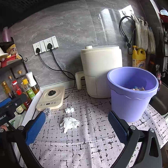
Query: Give me the depth of the air fryer at column 101, row 69. Use m.
Result: 0.333 metres
Query: From the camera's point of view, is the surface at column 111, row 26 or the patterned mat at column 89, row 148 farther away?
Result: The surface at column 111, row 26
Query: Guess how far the purple bin at column 133, row 95 is from the lens. Use m.
Result: 0.170 metres
Query: What is the direct line distance between the surface at column 37, row 67 and the patterned mat at column 89, row 148 in m?
Result: 0.582 metres
Query: depth of the surface at column 87, row 129 relative to the surface at column 123, row 109, how much more
Use m.
Result: 0.044 metres
Query: which one is more distant the surface at column 29, row 58 or the surface at column 109, row 73
Result: The surface at column 29, row 58
Query: What is the direct line distance between the surface at column 109, row 73 and the surface at column 29, row 58 in m?
Result: 0.540 metres
Query: Give the 3D distance separating the air fryer at column 101, row 69 and the purple bin at column 133, row 95. Use m.
Result: 0.193 metres
